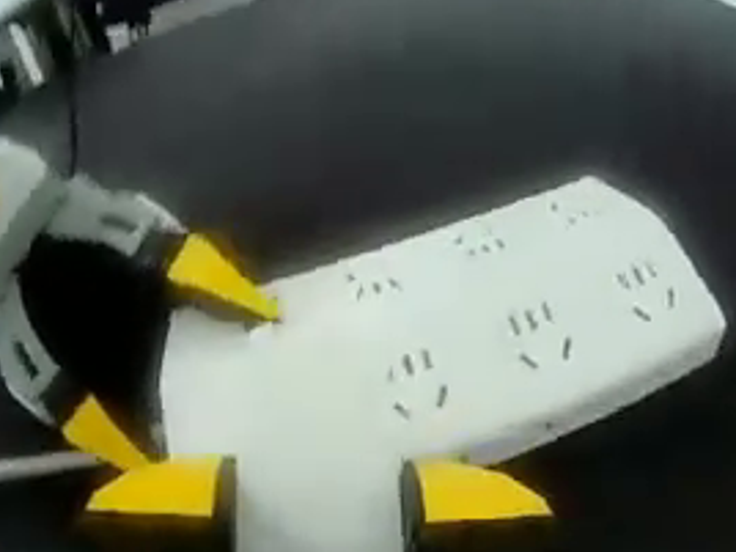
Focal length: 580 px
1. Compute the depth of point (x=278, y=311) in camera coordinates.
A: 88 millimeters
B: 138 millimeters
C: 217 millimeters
C
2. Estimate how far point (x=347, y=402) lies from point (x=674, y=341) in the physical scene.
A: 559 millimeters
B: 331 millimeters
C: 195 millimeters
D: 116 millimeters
D
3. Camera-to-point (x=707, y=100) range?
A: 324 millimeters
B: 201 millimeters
A
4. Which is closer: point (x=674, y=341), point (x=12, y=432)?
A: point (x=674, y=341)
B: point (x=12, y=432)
A
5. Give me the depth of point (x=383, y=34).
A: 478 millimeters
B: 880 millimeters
A
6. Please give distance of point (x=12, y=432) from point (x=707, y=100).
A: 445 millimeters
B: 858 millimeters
A
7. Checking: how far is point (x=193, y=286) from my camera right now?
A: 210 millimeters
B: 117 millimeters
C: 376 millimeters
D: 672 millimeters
A
